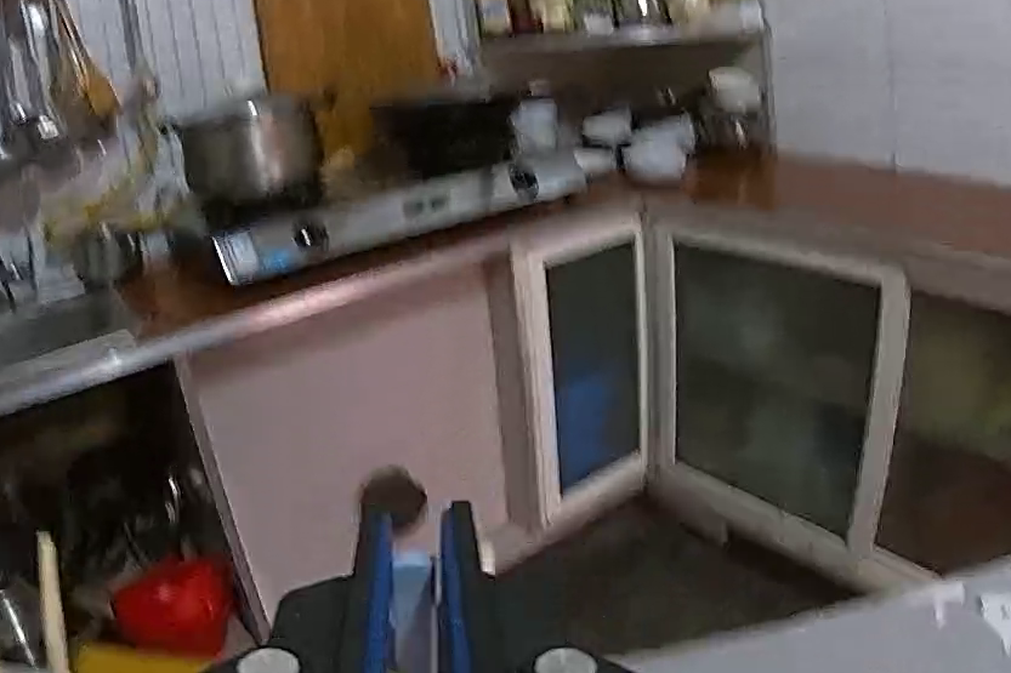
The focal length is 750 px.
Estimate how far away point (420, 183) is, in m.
1.250
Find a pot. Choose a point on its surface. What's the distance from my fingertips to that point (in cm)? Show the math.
Where the fingertips would meet: at (416, 535), depth ≈ 12.9 cm
Pot: at (256, 148), depth ≈ 117.8 cm
Ahead = object depth - fingertip depth = 117.8 - 12.9 = 104.9 cm
Right of the fingertips ≈ -25.1 cm
Down from the fingertips ≈ -33.2 cm
Straight-line distance = √(ahead² + right² + down²) = √(104.9² + (-25.1)² + (-33.2)²) = 112.9 cm
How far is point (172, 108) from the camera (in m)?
1.451
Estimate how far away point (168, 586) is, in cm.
118.8
